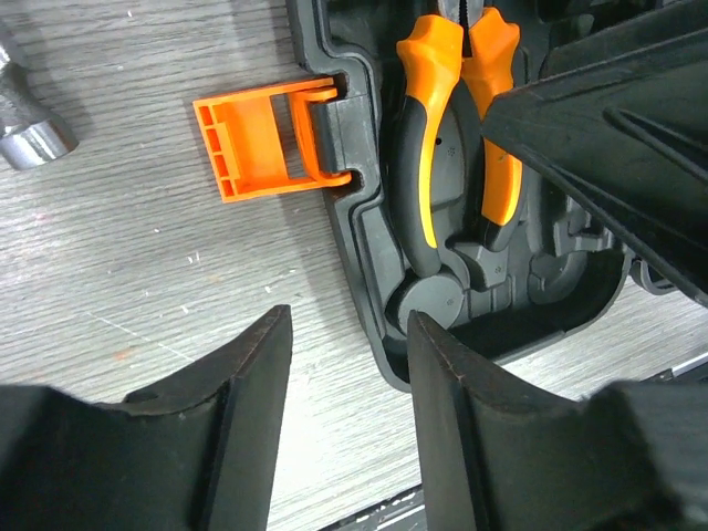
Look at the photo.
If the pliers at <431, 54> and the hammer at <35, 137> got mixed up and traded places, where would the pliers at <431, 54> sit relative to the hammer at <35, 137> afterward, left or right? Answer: left
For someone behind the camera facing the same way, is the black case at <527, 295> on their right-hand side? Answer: yes
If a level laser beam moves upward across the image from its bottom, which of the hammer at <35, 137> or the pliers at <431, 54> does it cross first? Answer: the hammer
